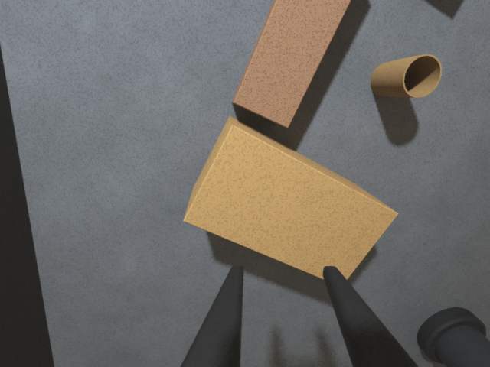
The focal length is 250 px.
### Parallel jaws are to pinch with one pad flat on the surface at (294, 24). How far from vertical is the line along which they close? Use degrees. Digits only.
0

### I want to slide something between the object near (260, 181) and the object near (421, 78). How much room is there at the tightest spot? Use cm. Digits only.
8.6

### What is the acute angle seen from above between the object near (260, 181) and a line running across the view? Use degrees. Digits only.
28

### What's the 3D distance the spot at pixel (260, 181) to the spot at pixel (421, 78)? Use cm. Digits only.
17.1

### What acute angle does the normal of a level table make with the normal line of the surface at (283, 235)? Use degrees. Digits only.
0

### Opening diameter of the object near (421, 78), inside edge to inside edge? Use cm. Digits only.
3.0

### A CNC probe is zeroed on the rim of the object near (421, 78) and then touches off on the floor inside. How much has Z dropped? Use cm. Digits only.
4.5

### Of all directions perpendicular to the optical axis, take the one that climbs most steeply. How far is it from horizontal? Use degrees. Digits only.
20

